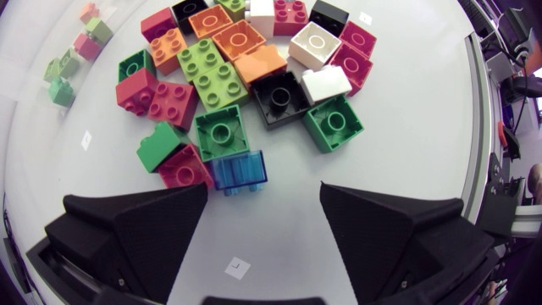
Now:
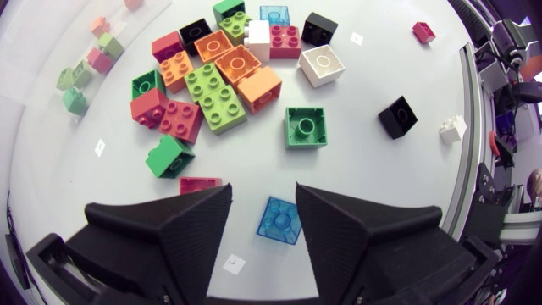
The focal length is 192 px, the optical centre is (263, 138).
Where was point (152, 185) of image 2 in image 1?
[142, 181]
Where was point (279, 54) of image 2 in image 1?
[284, 30]
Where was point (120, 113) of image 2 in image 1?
[108, 101]
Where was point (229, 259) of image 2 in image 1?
[231, 263]
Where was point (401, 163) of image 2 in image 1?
[416, 150]
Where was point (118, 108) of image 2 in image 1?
[105, 95]
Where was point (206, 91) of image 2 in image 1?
[202, 68]
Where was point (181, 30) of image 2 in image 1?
[174, 7]
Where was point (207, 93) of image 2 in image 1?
[204, 71]
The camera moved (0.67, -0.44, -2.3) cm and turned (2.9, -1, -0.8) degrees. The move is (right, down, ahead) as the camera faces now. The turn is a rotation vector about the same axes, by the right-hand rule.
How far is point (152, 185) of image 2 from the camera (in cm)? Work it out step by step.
In image 1: (142, 181)
Lens distortion: too large to triangulate
Depth ≈ 16.1 cm
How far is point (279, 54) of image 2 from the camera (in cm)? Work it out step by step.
In image 1: (284, 30)
Lens distortion: too large to triangulate
Depth ≈ 18.1 cm
